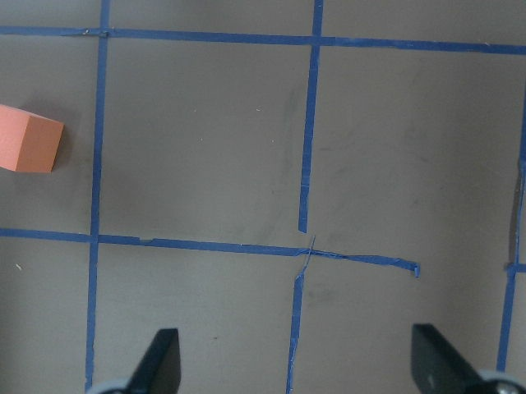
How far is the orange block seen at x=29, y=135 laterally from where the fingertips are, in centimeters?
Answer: Compared with the fingertips, the orange block seen at x=29, y=135 sits off to the side by 25.8 centimeters left.
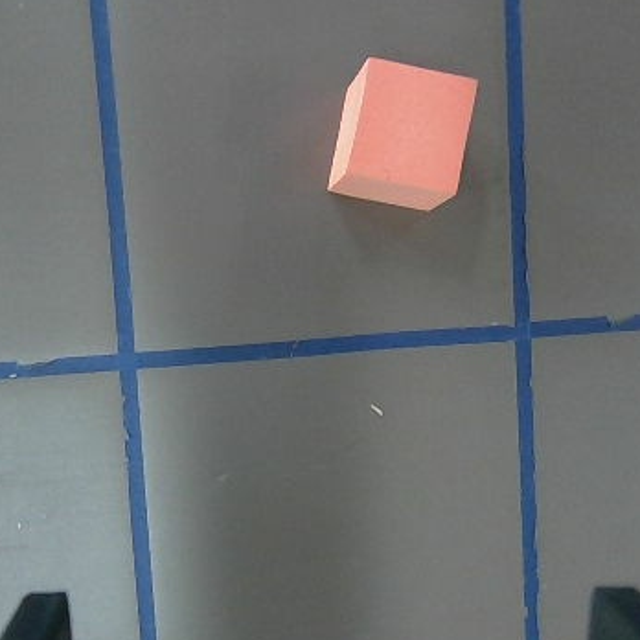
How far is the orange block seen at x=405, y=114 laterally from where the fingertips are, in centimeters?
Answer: Compared with the fingertips, the orange block seen at x=405, y=114 sits off to the side by 5.3 centimeters right.
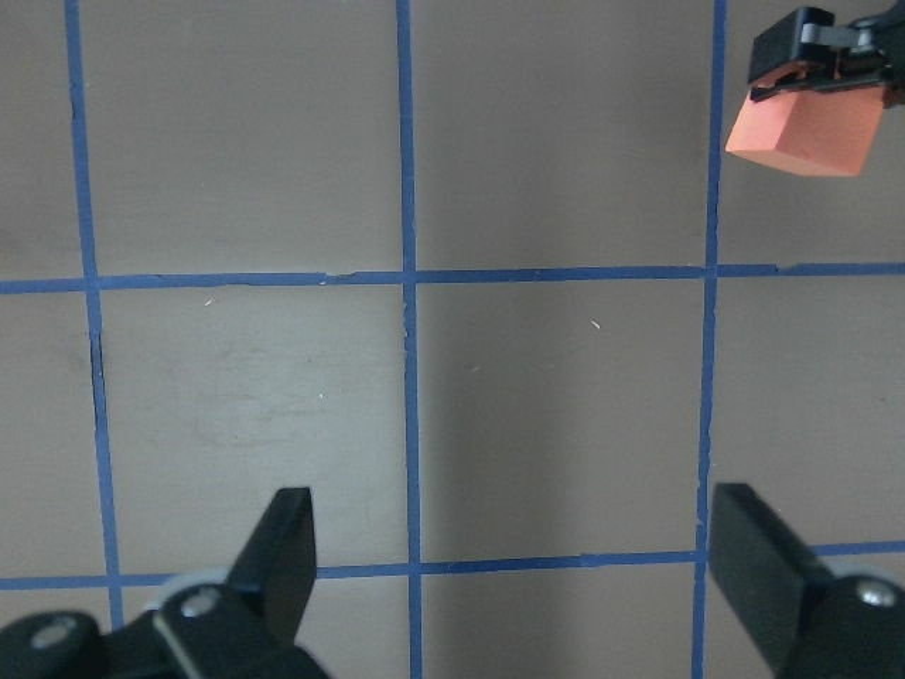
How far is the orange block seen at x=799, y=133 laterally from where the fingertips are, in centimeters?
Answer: Compared with the fingertips, the orange block seen at x=799, y=133 sits off to the side by 17.5 centimeters right.
